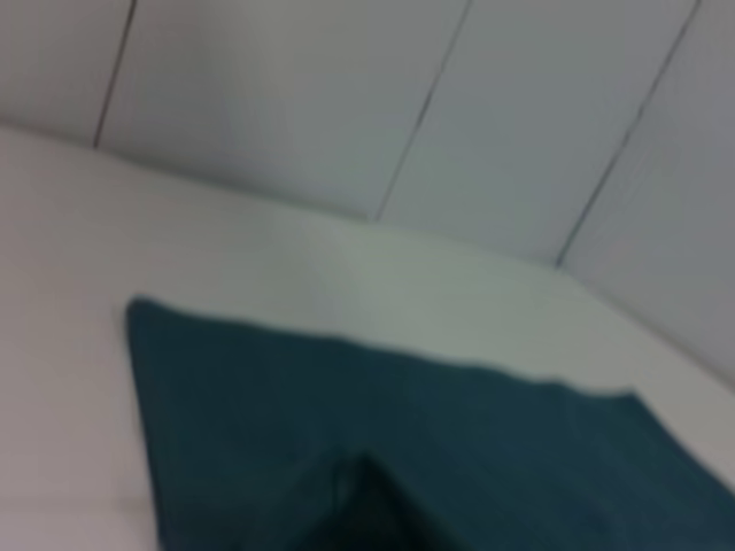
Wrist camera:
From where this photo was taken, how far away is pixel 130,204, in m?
It's about 0.704 m away.
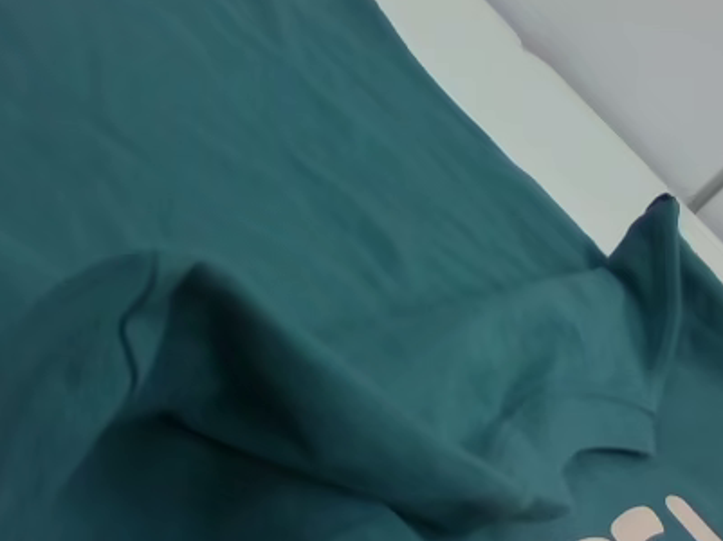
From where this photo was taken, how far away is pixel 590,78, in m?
It's about 0.897 m away.
